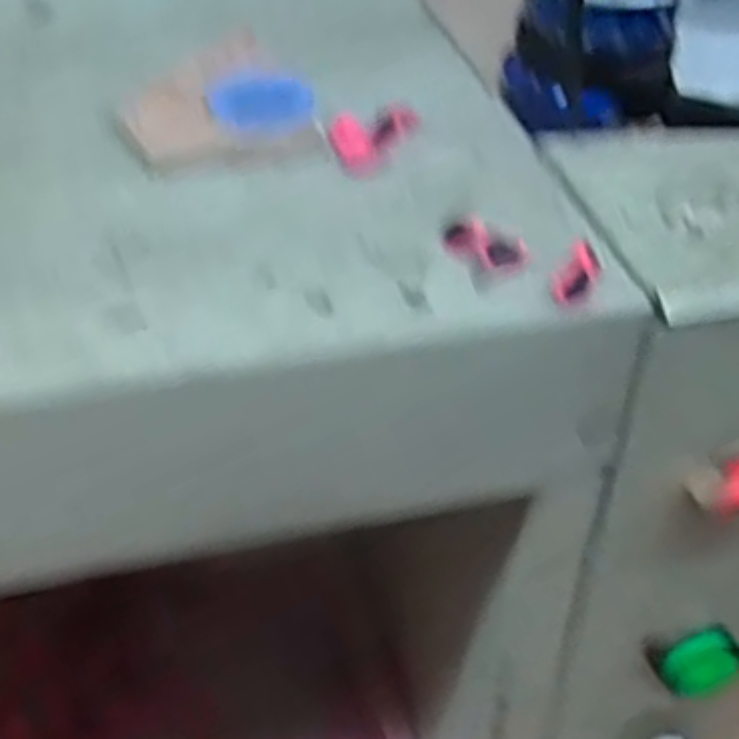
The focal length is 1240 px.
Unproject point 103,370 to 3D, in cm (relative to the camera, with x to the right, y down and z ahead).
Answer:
(-6.2, 0.0, 28.7)

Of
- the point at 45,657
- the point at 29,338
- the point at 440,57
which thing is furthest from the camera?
the point at 45,657

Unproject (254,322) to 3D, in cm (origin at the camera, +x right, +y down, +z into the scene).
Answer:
(-2.8, -1.2, 29.9)

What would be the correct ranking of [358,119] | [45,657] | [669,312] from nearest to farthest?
[669,312] → [358,119] → [45,657]

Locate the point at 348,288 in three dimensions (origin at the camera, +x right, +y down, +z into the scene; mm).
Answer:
(-5, -21, 312)

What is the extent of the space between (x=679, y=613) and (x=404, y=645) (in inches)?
6.00

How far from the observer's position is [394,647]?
20.93 inches

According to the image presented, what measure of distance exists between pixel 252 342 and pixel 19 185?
0.090 metres

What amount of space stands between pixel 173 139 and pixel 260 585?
0.257m

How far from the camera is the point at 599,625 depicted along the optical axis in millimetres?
398

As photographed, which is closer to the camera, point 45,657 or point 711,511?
point 711,511

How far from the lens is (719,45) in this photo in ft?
3.457

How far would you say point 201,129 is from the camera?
34.8 cm

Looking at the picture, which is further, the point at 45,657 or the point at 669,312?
the point at 45,657

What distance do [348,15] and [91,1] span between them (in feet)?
0.297

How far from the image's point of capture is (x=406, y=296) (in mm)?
311

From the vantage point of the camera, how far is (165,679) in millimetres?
523

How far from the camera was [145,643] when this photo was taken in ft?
1.732

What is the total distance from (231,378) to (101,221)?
6.6 centimetres

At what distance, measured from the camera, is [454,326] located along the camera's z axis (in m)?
0.305

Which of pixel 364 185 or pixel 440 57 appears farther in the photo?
pixel 440 57

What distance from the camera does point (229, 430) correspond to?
291mm

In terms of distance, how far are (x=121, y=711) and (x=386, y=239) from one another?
27.3cm
